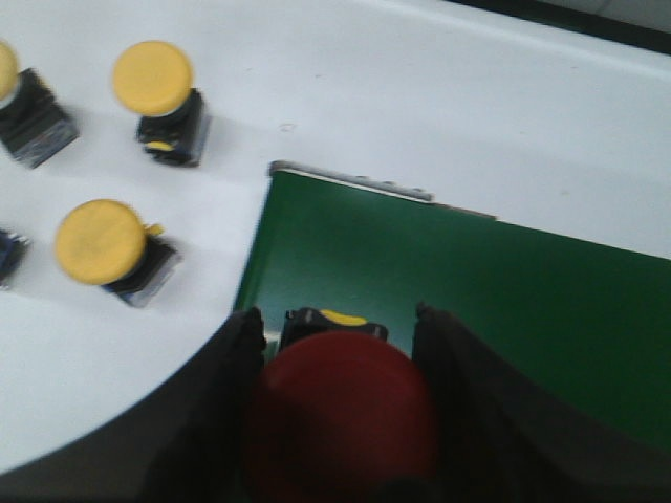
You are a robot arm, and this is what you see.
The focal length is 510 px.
camera to the yellow button located at x=152, y=78 distance pls
Report lengths in centimetres. A rough figure will do. Reply in plain English.
By my estimate, the yellow button located at x=152, y=78 is 25 cm from the camera.

How wide does the hand have to open to take the yellow button located at x=152, y=78? Report lengths in centimetres. A rough figure will do. Reply in plain English.
The breadth of the yellow button located at x=152, y=78 is about 4 cm.

